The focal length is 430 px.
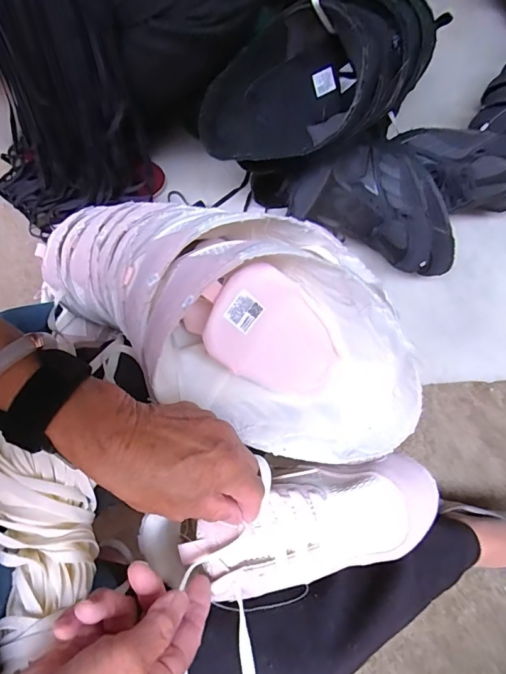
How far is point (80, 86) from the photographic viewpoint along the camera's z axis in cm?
59.5

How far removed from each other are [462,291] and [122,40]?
64.1cm

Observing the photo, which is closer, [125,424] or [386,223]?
[125,424]

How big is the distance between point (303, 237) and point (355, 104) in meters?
0.316

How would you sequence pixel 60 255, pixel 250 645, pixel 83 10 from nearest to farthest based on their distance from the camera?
1. pixel 250 645
2. pixel 60 255
3. pixel 83 10

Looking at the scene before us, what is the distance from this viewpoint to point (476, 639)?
639 millimetres

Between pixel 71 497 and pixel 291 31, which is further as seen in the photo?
pixel 291 31

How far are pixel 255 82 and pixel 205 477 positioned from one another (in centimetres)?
55.8

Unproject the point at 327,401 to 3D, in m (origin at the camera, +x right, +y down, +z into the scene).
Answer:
(0.058, 0.052, 0.343)

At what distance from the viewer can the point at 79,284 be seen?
0.428 m

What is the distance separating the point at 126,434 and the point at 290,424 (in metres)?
0.143

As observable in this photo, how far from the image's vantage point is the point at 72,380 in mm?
223

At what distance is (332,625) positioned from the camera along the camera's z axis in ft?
1.115

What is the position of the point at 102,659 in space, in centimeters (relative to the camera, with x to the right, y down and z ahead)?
(-7.9, 17.1, 20.6)

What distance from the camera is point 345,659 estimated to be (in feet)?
1.071

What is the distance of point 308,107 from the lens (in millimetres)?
635

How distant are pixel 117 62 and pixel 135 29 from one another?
4.2 centimetres

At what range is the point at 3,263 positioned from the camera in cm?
73.1

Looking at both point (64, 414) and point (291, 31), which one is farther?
point (291, 31)

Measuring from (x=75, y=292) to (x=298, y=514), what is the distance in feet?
1.017

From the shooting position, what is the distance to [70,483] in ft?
0.990

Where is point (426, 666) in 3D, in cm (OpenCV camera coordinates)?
(25.5, 48.9, 61.9)

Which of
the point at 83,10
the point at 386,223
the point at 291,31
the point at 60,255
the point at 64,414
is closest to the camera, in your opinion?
the point at 64,414
